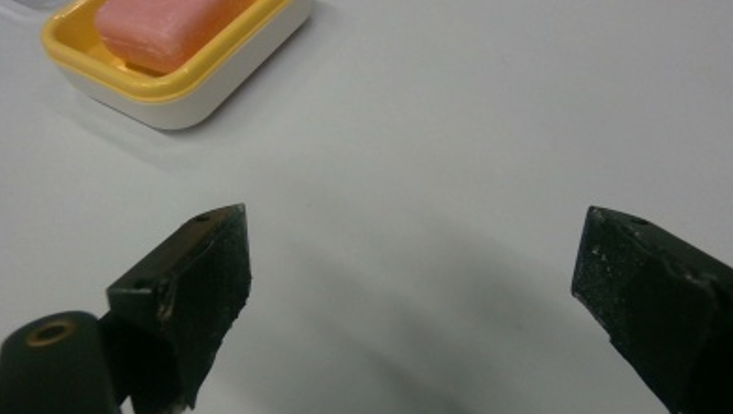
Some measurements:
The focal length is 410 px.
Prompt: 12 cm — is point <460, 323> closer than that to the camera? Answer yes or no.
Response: No

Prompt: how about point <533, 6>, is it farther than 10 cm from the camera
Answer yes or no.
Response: Yes

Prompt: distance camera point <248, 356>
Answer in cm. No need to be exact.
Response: 16 cm

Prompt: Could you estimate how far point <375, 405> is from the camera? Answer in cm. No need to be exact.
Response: 15 cm

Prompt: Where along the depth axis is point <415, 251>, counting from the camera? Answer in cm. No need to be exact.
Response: 18 cm

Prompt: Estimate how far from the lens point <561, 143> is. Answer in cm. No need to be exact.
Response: 21 cm

